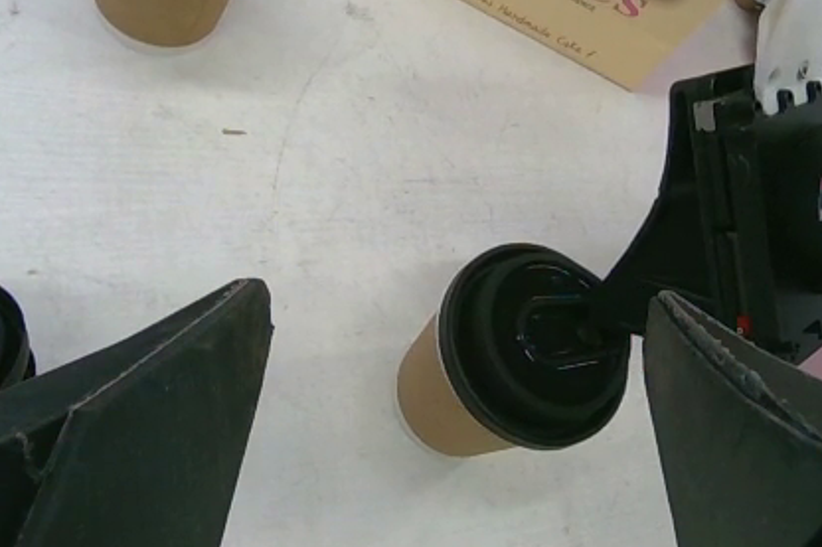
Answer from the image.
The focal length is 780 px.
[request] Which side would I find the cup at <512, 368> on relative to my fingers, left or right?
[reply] right
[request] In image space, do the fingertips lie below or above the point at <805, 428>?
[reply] above
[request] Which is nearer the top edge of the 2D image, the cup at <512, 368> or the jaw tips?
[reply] the jaw tips
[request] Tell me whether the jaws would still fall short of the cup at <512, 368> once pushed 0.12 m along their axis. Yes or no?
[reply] no
